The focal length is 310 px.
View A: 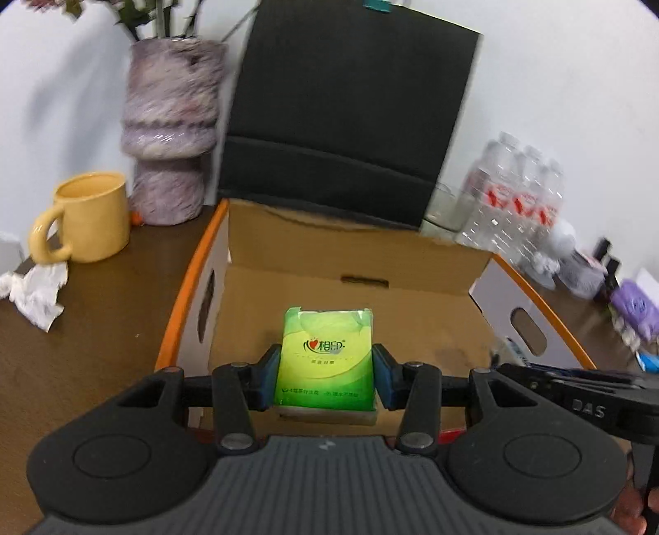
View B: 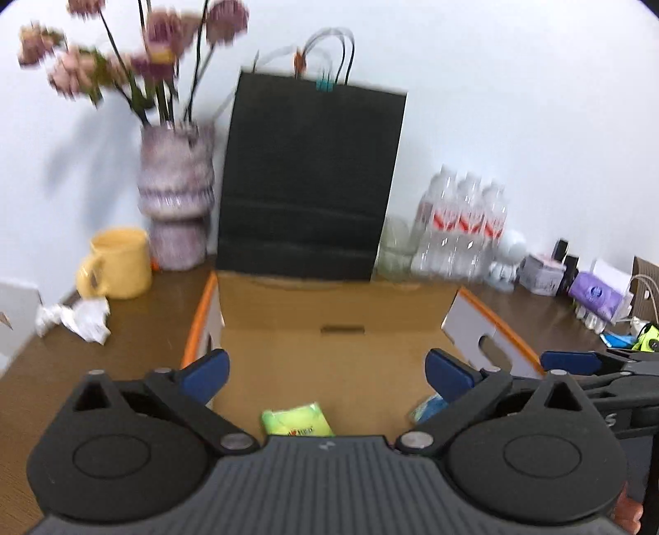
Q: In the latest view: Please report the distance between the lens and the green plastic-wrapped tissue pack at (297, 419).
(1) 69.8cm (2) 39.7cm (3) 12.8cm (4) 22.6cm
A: 4
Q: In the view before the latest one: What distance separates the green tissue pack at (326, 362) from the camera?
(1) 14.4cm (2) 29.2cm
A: 1
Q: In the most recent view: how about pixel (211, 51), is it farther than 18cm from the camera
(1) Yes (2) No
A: 1
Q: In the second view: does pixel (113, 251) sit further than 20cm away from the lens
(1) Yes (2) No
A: 1
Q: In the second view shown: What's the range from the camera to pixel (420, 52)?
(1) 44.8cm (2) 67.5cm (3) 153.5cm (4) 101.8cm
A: 1
